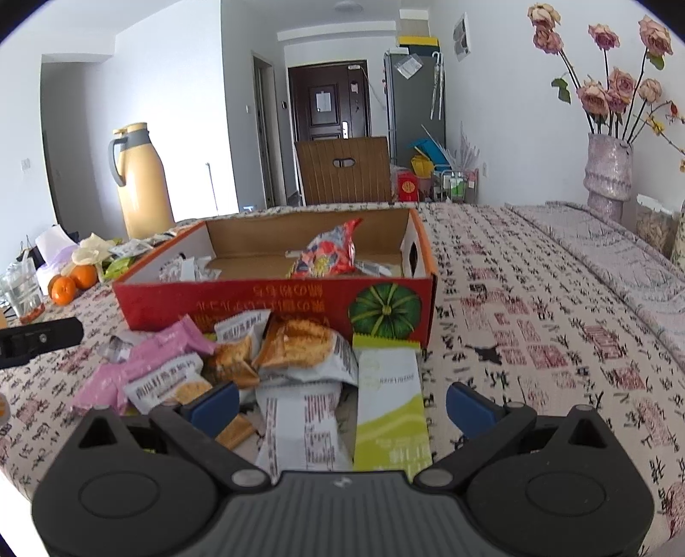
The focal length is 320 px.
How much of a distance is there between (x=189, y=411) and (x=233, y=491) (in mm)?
46

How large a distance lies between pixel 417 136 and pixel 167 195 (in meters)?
2.70

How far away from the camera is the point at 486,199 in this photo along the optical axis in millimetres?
1767

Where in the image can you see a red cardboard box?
(274, 300)

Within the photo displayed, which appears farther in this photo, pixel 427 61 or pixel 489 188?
pixel 427 61

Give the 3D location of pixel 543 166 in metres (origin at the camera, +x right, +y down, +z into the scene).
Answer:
(0.824, -0.587, 1.025)

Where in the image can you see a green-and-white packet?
(390, 399)

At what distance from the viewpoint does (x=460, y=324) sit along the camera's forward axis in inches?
11.73

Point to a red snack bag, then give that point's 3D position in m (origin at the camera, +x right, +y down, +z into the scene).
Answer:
(330, 253), at (-0.014, -0.059, 0.330)

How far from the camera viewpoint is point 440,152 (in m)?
2.37

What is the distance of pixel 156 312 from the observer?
0.934 ft

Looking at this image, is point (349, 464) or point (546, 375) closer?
point (349, 464)

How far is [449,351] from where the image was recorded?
26.4cm

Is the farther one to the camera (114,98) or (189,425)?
(114,98)

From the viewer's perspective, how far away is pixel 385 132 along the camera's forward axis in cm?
417.0

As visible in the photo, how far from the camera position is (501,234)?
0.53 metres

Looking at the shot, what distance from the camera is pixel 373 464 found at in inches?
6.20

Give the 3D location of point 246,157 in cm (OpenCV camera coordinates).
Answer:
(-98.0, -153.6, 286.9)

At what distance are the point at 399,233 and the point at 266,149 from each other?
3.67 m

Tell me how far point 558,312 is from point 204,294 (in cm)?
36.7
